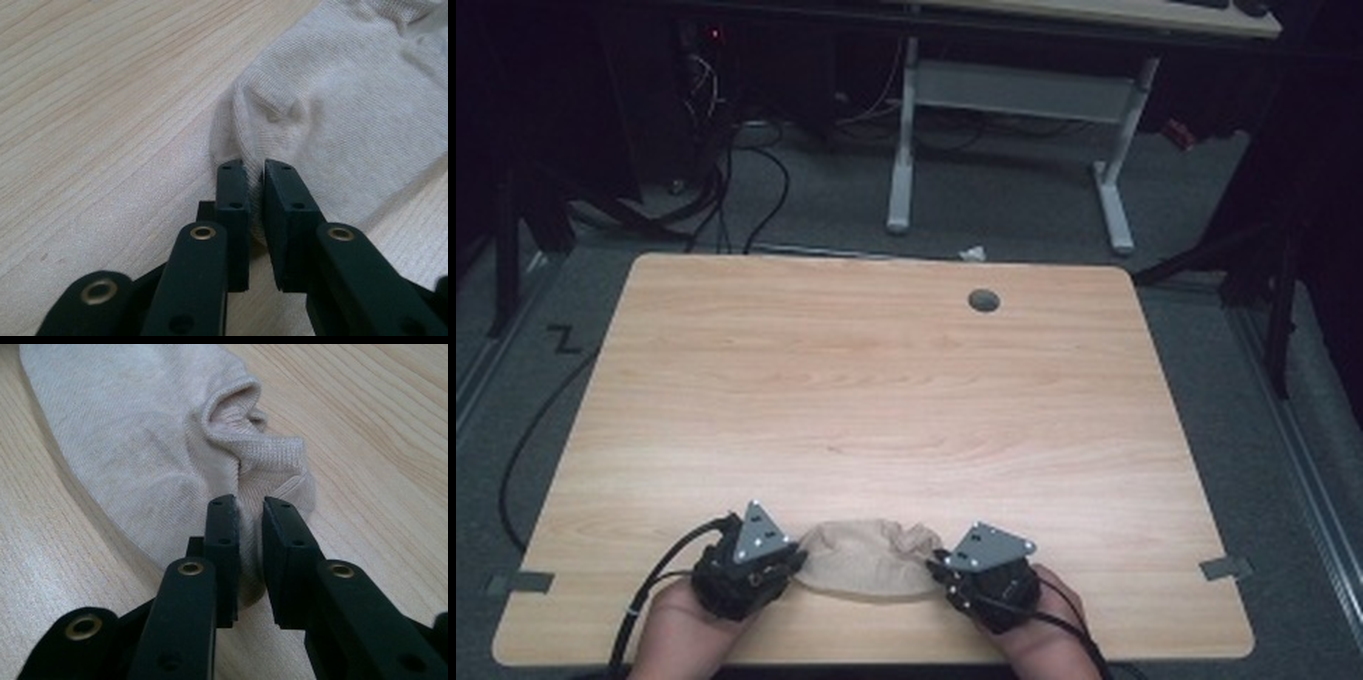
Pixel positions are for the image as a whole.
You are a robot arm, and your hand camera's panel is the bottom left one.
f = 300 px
Euclidean the sock at [137, 434]–the spot at pixel [92, 616] (cm): 8
the spot at pixel [248, 589] depth (from camera) (cm): 10
camera range to the spot at pixel [293, 360] (cm): 17
